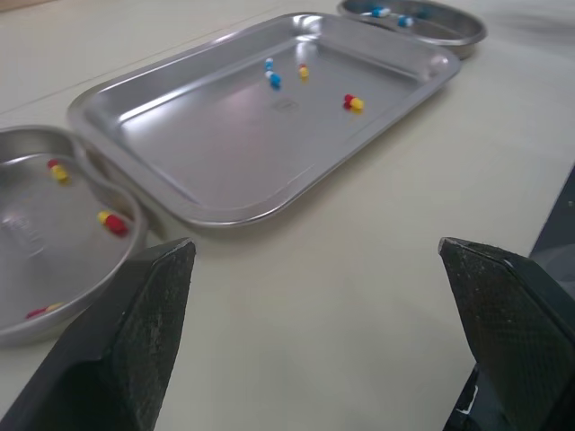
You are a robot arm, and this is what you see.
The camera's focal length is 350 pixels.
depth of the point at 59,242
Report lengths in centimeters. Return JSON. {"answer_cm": 20.6}
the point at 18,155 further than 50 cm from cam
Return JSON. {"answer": false}
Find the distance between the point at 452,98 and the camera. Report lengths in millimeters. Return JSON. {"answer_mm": 333}
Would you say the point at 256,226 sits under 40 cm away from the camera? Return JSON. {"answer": true}
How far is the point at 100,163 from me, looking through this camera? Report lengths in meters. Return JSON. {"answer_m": 0.238}
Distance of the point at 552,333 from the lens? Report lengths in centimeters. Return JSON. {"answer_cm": 6.1}
